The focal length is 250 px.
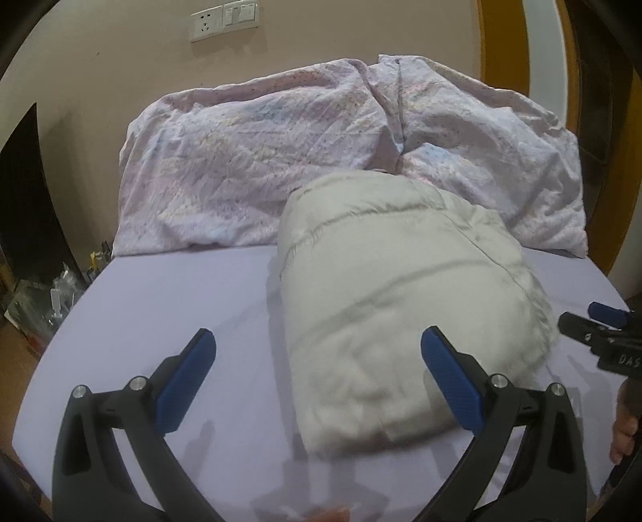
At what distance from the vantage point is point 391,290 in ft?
0.52

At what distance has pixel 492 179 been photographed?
35.8 cm

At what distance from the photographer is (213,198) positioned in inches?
14.75

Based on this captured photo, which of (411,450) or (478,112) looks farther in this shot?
(478,112)

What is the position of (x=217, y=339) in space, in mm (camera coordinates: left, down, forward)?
(113, 84, 245)

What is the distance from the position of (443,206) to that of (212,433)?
1.020ft

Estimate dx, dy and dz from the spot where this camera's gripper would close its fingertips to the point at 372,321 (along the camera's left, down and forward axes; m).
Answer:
(-0.034, 0.003, 0.022)

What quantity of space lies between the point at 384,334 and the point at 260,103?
1.270ft

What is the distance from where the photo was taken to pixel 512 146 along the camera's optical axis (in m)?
0.32

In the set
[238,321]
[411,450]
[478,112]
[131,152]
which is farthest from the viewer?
[131,152]

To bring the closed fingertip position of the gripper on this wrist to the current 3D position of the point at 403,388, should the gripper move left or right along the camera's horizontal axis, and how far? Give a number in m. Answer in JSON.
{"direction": "right", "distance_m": 0.047}

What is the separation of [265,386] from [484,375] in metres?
0.19

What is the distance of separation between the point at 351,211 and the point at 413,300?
108 mm

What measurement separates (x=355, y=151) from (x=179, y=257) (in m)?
0.34

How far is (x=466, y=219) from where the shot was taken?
0.737 ft

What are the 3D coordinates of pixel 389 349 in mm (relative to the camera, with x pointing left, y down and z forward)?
(-41, 52, 136)

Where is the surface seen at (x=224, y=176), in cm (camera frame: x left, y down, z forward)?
(15.5, -13.9, 36.3)

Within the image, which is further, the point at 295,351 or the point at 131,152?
the point at 131,152

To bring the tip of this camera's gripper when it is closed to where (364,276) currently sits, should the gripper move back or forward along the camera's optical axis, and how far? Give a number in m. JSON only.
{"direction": "forward", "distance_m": 0.043}

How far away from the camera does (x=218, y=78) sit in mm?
402

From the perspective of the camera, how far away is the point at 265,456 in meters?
0.15

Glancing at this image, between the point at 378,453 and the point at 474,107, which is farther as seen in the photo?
the point at 474,107

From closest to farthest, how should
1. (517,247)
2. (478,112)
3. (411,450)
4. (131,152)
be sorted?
1. (411,450)
2. (517,247)
3. (478,112)
4. (131,152)

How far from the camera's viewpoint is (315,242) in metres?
0.21

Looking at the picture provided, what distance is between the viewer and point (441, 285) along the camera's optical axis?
151mm

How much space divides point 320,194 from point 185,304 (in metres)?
0.22

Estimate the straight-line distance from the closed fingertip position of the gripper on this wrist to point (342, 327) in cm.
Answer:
3.4
